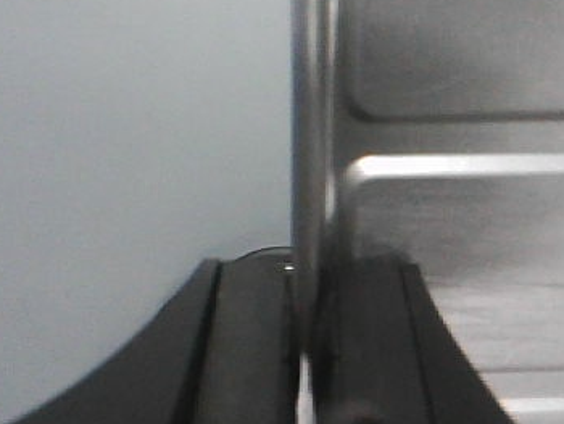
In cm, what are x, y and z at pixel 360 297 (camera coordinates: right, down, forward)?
(1.0, 1.1, 10.1)

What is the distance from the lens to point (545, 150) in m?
0.128

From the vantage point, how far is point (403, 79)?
11.4 cm

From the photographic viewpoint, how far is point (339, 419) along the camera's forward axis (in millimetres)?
86

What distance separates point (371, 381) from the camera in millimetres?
84

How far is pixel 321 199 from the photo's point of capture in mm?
114

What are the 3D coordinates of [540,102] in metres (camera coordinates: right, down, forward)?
(0.040, -0.017, 0.121)

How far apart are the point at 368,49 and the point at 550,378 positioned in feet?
0.244

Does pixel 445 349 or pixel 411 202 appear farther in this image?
pixel 411 202

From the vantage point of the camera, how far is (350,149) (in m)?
0.118

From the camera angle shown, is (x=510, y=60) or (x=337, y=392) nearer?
(x=337, y=392)

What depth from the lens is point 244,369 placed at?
0.290 feet

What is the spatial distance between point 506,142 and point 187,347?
6.4 cm

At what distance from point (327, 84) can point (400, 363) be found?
42 millimetres

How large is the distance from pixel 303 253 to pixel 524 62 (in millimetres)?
43

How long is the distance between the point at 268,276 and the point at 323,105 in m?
0.025

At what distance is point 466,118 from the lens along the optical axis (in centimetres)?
11.8

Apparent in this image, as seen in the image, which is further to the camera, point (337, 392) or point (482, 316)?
point (482, 316)

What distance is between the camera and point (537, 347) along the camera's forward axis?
14.5 centimetres

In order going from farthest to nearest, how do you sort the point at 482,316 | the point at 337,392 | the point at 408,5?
the point at 482,316 > the point at 408,5 > the point at 337,392

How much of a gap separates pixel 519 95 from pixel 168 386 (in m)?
0.068

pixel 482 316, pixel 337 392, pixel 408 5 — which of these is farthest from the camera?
pixel 482 316

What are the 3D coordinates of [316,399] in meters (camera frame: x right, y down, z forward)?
(0.004, 0.022, 0.097)
